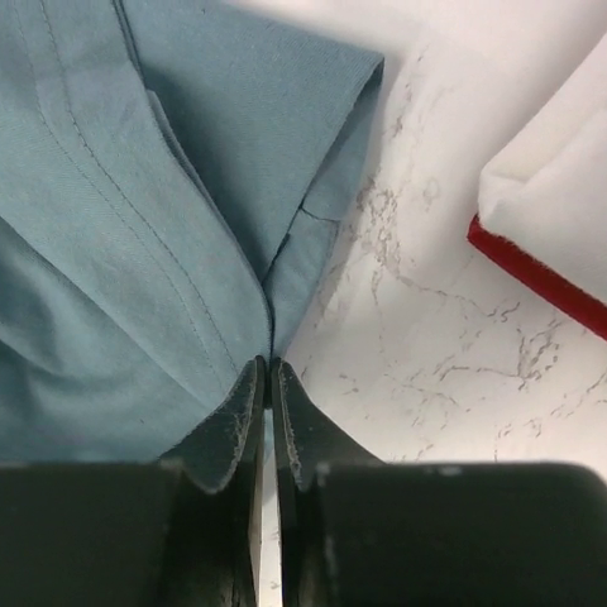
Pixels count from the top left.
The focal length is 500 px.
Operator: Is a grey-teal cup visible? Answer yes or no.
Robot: No
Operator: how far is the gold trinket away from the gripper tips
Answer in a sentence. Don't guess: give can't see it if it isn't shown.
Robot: can't see it
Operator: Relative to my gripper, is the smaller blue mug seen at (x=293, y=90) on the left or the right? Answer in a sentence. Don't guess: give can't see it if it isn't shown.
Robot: can't see it
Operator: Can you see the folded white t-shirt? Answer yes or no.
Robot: Yes
